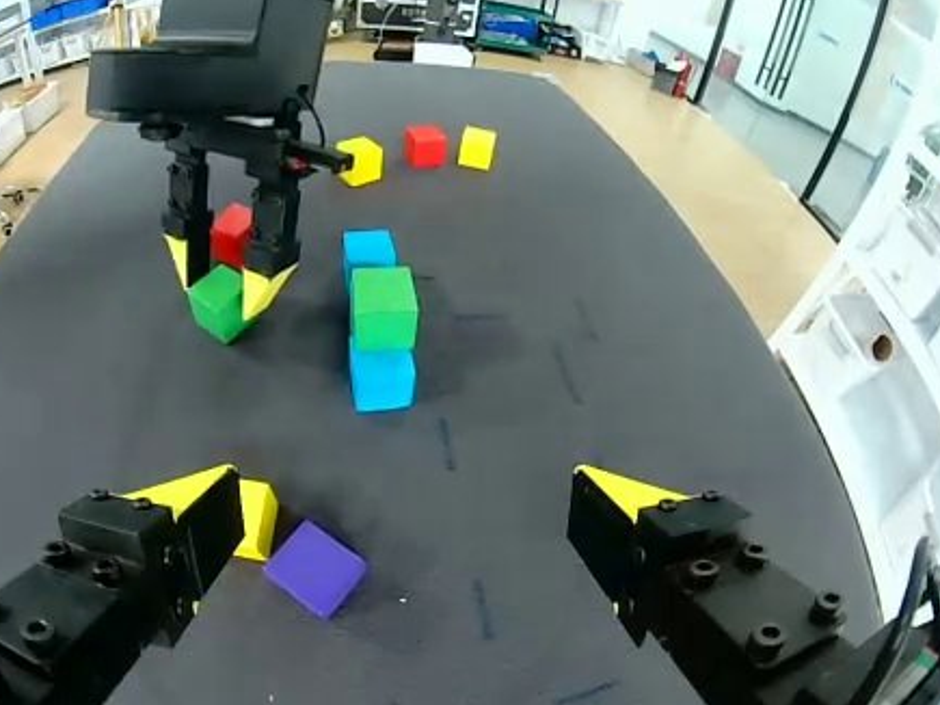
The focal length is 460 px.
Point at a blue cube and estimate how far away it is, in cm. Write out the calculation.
Position in the image: (385, 377)
Edges: (351, 375), (413, 371)
Size in pixels = sqrt((413 - 351)^2 + (375 - 371)^2) = 62 px
Physical size ≈ 3.1 cm
Depth = focal length * physical size / size in pixels = 460 * 3.1 / 62 = 23.0 cm
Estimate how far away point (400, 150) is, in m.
0.44
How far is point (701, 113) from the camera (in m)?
3.29
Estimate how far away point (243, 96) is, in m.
0.16
